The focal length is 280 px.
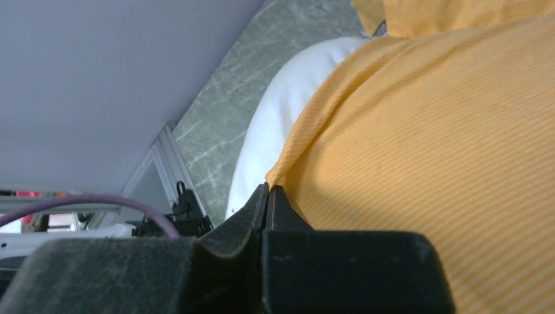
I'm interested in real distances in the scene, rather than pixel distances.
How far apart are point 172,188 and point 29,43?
0.361 meters

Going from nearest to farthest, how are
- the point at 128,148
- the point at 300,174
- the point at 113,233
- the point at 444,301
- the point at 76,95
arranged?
the point at 444,301, the point at 300,174, the point at 113,233, the point at 76,95, the point at 128,148

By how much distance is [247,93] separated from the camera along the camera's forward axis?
1.837 ft

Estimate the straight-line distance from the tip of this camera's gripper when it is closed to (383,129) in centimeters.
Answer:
7.1

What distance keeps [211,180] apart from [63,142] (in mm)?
330

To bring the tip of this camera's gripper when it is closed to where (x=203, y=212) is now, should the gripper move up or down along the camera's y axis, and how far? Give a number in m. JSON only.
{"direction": "down", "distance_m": 0.098}

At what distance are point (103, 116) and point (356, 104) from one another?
23.96 inches

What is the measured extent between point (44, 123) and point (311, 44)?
0.532 metres

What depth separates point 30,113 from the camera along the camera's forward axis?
521mm

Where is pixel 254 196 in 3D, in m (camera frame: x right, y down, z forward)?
(-0.013, 0.019, 0.129)

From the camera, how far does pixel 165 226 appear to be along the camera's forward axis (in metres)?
0.480

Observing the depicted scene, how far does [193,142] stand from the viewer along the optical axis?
640 mm

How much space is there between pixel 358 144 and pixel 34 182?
2.528ft

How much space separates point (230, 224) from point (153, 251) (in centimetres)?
6.2

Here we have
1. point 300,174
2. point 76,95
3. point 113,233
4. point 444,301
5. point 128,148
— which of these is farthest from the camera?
point 128,148

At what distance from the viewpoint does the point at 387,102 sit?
16.7 cm

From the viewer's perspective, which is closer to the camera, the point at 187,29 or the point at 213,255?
the point at 213,255

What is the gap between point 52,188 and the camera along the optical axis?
0.672 metres

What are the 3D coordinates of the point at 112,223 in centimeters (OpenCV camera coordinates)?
(-46.9, 18.7, 77.8)

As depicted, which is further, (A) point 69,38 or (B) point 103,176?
(B) point 103,176

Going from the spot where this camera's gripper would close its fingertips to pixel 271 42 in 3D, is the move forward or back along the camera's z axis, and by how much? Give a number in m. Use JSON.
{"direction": "forward", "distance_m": 0.393}

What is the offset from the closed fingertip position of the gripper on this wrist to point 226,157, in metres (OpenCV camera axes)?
(-0.108, -0.015, 0.420)

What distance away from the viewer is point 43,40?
451mm

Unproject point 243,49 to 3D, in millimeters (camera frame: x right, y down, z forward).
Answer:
(-81, -220, 586)

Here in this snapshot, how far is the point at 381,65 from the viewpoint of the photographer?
0.179 m

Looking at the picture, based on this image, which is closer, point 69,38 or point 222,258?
point 222,258

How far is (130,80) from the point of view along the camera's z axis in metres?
0.573
